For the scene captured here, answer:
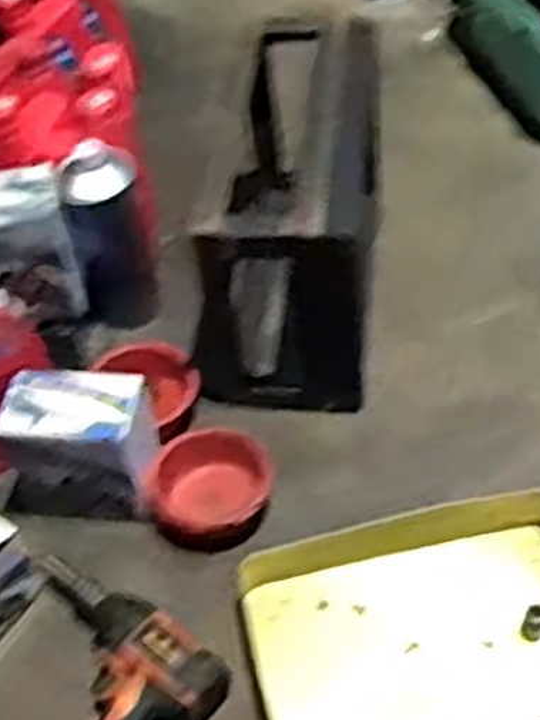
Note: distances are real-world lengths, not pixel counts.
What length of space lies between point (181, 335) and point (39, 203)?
304mm

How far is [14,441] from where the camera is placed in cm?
98.4

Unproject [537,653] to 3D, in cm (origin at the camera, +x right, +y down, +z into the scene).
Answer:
(24.1, 26.4, 91.8)

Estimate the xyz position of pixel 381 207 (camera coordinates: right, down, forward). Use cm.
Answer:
(13.9, -18.9, 131.2)

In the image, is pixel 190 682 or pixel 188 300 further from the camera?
pixel 188 300

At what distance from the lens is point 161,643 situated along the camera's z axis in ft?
2.986

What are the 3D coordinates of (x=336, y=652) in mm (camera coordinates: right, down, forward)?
(61, 267, 937)

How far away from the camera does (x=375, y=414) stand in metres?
1.139

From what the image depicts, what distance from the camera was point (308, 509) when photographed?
1059 mm

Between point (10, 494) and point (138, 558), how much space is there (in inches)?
6.42

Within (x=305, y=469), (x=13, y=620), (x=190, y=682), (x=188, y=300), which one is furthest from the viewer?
(x=188, y=300)

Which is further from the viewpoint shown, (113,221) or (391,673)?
(113,221)

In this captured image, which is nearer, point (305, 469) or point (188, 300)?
point (305, 469)

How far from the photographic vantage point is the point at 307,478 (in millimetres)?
1083

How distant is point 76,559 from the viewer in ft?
3.390

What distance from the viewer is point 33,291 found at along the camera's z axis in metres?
1.129

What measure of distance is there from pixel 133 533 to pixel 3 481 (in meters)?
0.165

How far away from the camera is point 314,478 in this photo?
3.541 ft

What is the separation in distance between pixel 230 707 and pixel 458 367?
47.5cm

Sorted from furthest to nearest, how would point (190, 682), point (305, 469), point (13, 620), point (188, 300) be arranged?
point (188, 300)
point (305, 469)
point (13, 620)
point (190, 682)

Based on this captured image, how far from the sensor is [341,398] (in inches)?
45.17

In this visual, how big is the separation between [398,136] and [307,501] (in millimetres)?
548

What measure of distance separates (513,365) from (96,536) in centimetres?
50.2
